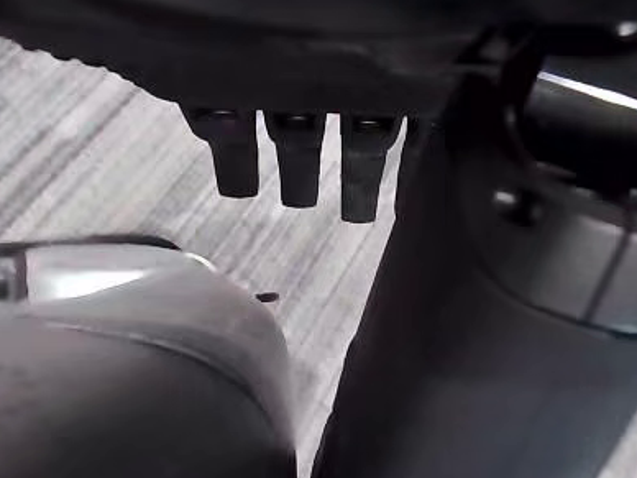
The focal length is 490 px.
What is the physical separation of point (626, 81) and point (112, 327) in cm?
16.1

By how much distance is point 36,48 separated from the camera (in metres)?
0.069

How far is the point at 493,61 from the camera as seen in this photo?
5.8 centimetres

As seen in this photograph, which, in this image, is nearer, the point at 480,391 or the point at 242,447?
the point at 480,391

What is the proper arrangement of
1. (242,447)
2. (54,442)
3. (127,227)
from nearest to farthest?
(54,442)
(242,447)
(127,227)

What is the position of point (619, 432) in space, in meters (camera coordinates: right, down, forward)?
(0.040, 0.026, 0.063)

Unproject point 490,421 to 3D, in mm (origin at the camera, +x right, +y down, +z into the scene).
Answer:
(23, 24, 65)

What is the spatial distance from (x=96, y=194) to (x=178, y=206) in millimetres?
90

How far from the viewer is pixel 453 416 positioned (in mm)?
66

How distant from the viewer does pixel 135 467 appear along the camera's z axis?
111 mm

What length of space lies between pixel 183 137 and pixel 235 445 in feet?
1.824

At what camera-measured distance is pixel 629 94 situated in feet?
0.163

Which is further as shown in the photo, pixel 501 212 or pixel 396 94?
pixel 396 94

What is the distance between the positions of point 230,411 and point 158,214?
50.6cm

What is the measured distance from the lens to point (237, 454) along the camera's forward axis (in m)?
0.130

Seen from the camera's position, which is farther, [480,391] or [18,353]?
[18,353]

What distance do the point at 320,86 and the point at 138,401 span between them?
9.3 cm

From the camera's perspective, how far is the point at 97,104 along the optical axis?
2.021 ft

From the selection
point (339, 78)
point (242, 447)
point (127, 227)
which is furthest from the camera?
point (127, 227)

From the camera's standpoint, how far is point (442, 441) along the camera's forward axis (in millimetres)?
70

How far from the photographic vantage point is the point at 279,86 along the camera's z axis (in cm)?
7.8

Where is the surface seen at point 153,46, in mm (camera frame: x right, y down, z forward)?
(-22, -26, 68)

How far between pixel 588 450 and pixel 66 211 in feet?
2.025
